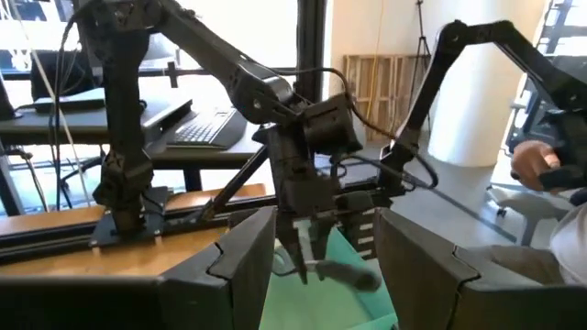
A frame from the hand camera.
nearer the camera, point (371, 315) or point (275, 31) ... point (371, 315)
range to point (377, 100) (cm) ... 357.2
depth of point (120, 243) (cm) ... 55.7
